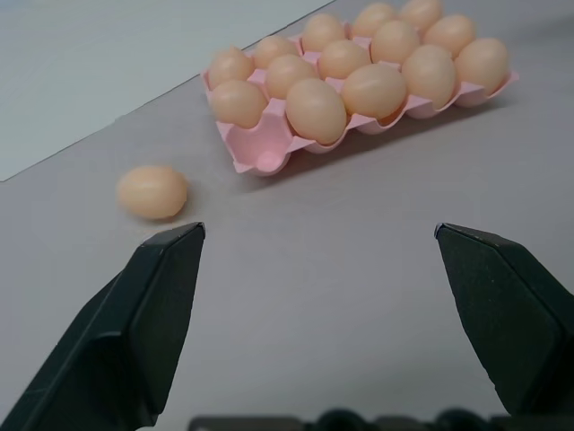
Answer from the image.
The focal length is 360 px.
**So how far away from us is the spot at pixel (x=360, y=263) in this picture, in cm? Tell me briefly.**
I'd say 21.0 centimeters.

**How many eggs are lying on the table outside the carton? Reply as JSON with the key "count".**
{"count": 1}

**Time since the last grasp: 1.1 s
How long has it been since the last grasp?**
1.1 s

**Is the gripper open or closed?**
Wide open

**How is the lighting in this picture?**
The lighting is soft and fairly even, with only faint shadows.

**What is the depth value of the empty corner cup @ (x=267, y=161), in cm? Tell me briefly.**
I'd say 25.7 centimeters.

